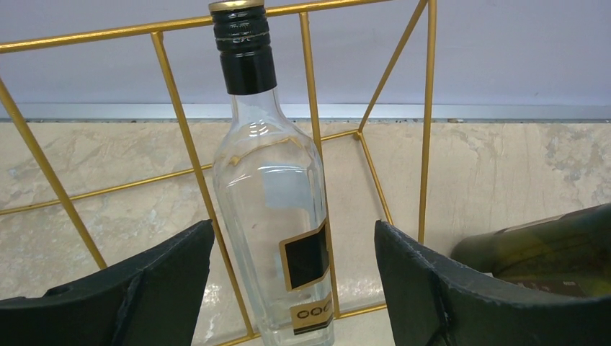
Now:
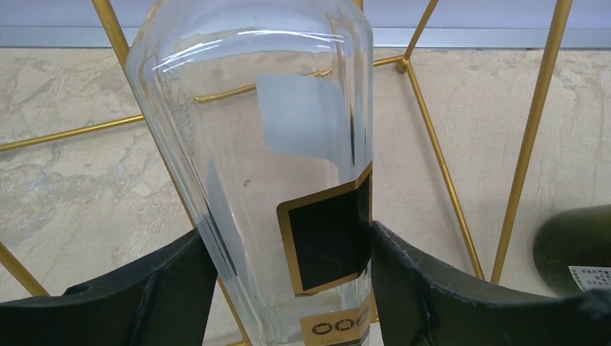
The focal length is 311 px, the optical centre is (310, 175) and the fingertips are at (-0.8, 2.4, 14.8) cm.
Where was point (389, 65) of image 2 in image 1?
[348, 136]
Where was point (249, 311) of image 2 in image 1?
[259, 305]
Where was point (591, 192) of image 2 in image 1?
[488, 223]
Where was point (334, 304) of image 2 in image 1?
[309, 297]
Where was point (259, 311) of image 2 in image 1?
[264, 304]
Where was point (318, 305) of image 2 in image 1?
[300, 299]
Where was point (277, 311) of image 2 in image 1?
[276, 304]
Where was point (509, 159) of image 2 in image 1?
[432, 201]
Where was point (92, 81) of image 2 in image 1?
[131, 147]
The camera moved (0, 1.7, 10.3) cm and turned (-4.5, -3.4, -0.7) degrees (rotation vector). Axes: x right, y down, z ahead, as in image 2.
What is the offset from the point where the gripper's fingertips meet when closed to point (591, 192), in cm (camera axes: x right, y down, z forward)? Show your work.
Match in image 1: (488, 223)
Lens distortion: small
With the camera's turn undone = (488, 223) rotated by (4.5, 3.4, 0.7) degrees = (511, 202)
Disparity in x = 511 - 591 = -80 px
Pixels from centre = 511 - 310 = 201 px
Depth = (focal length * move right - pixels from centre * move ahead) / disparity = (311 * 0 - 201 * 10.3) / (-80) = (0 - 2070.3) / (-80) = -2070.3 / (-80) = 25.9 cm
Right of the camera ≈ 23.8 cm
Down from the camera ≈ 1.4 cm
Offset = (right, down, depth) - fingertips = (23.8, 1.4, 25.9) - (-0.8, 2.4, 14.8) = (24.6, -1.0, 11.1) cm
If I closed now, would that point be between the fingertips? no
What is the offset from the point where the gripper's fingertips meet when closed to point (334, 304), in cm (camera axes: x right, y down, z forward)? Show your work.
Match in image 1: (309, 297)
Lens distortion: small
With the camera's turn undone = (309, 297) rotated by (4.5, 3.4, 0.7) degrees = (326, 270)
Disparity in y = 270 - 304 = -34 px
Pixels from centre = 270 - 175 = 95 px
Depth = (focal length * move down - pixels from centre * move ahead) / disparity = (311 * 1.7 - 95 * 10.3) / (-34) = (528.7 - 978.5) / (-34) = -449.8 / (-34) = 13.2 cm
Right of the camera = (x - centre x) * depth / focal length = (334 - 310) * 13.2 / 311 = 1.0 cm
Down from the camera = (y - centre y) * depth / focal length = (304 - 175) * 13.2 / 311 = 5.5 cm
Offset = (right, down, depth) - fingertips = (1.0, 5.5, 13.2) - (-0.8, 2.4, 14.8) = (1.8, 3.1, -1.6) cm
If I closed now, would that point be between the fingertips? maybe
